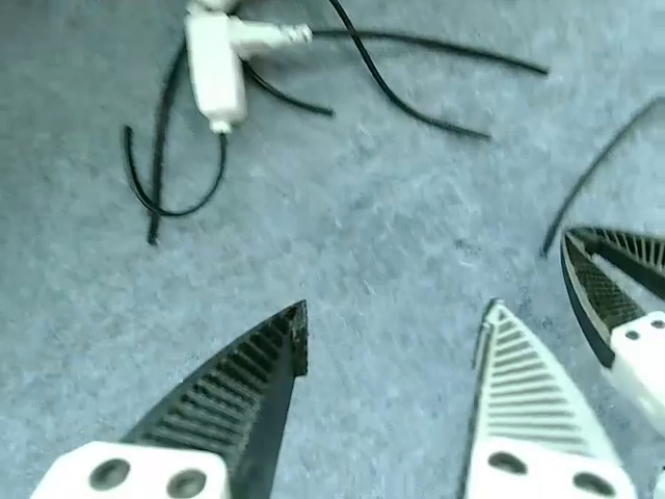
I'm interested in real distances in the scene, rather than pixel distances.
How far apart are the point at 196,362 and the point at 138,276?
6.0 cm

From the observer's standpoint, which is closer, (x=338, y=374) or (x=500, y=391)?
(x=500, y=391)

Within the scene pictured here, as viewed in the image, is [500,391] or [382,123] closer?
[500,391]

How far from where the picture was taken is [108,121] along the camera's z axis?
263 millimetres

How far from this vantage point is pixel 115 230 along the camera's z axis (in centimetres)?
26.7

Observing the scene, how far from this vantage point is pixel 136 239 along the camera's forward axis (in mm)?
267

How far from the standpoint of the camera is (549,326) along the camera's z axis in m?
0.26

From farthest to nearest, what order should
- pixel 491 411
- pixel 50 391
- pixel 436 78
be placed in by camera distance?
pixel 50 391
pixel 436 78
pixel 491 411

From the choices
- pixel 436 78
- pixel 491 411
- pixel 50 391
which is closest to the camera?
pixel 491 411

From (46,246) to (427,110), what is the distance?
0.750 ft

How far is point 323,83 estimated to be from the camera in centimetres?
25.7

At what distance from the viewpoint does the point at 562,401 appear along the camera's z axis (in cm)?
8.9

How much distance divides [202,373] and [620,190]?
248 millimetres

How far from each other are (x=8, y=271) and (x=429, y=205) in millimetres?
244

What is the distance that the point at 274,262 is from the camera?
0.27 m

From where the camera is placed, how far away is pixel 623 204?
25.5 cm

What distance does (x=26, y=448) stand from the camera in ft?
0.93

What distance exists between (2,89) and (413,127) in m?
0.23

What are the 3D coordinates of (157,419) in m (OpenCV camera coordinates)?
(-0.032, 0.031, 0.086)

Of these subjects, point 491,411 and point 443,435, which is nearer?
point 491,411

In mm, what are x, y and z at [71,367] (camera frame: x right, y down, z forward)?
(-153, 69, 276)

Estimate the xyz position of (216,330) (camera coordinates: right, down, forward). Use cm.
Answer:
(-6.7, 4.6, 27.0)

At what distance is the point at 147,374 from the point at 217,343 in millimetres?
46
